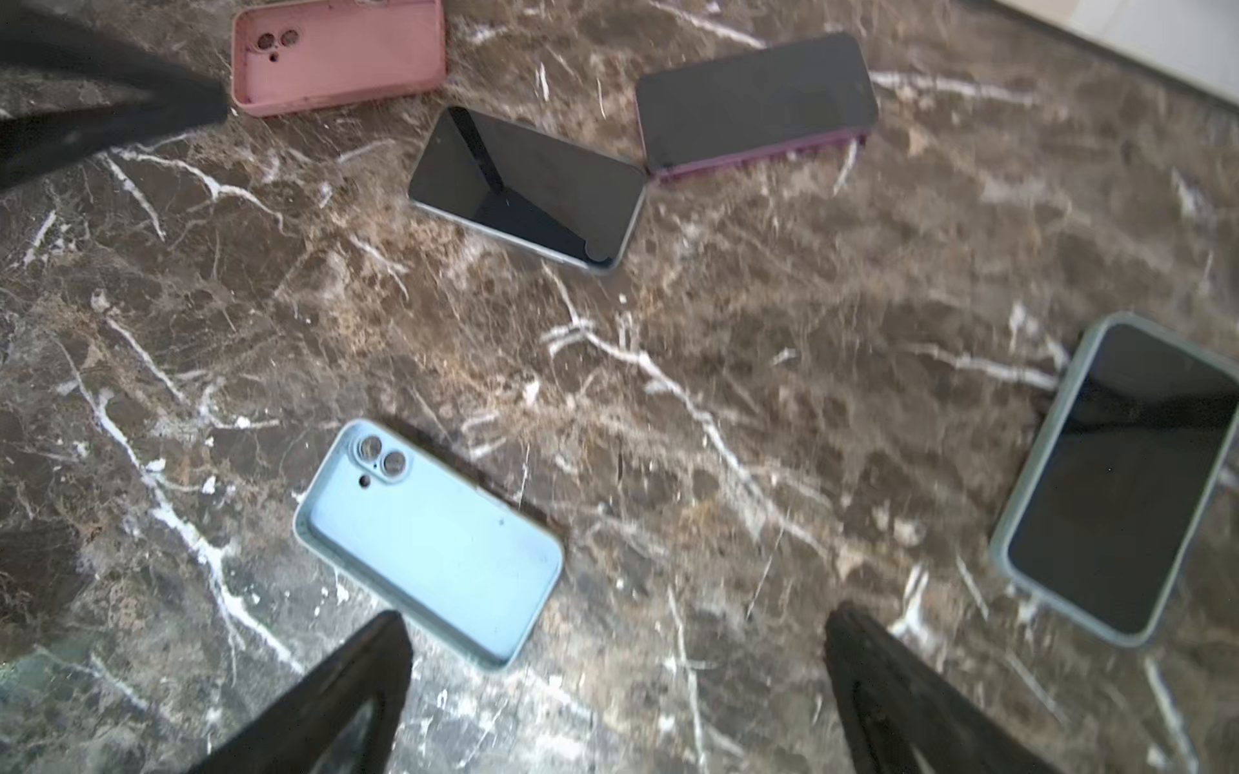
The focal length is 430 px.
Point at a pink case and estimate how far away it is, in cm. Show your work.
Position in the image: (320, 52)
Opposite edges: (232, 65), (444, 35)
Size in the image = sqrt((444 - 232)**2 + (65 - 35)**2) = 214 px
Real size ~ 15.3 cm
Depth = focal length * real size / size in the image = 430 * 15.3 / 214 = 30.7 cm
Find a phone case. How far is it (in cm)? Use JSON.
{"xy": [1129, 640], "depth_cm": 21.3}
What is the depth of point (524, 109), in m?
0.295
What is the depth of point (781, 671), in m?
0.227
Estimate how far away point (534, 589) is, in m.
0.241
